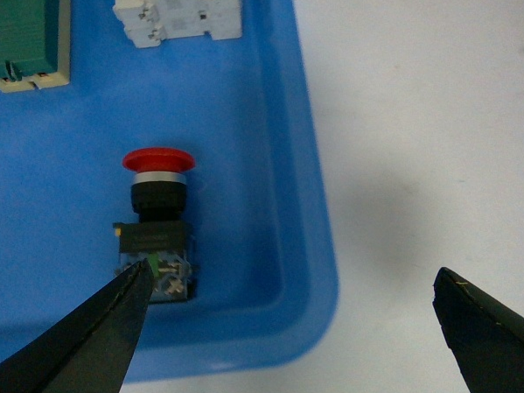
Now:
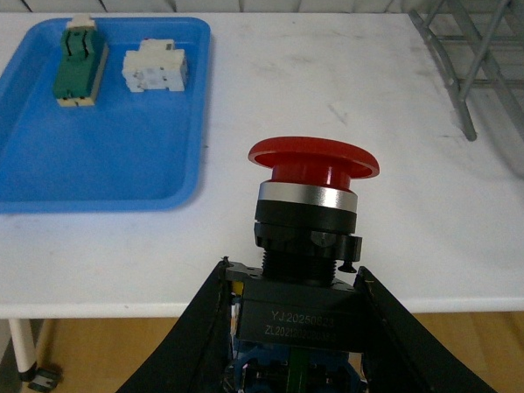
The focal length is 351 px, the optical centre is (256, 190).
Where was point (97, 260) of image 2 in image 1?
out of view
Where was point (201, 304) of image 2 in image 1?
on the gripper
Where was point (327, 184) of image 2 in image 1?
moved
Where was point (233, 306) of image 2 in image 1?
on the gripper
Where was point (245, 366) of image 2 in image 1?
moved
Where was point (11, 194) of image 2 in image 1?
out of view
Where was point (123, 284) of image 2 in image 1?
out of view
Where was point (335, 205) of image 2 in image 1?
moved
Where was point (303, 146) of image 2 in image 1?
moved
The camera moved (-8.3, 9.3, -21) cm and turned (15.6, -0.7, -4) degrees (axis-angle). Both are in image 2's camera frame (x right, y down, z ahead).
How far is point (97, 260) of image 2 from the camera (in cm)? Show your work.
Same point in image 1: out of view, so can't triangulate
Depth: about 34.3 cm
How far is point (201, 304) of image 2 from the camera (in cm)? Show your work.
Same point in image 1: it moves with the camera, so can't triangulate
Depth: about 7.8 cm
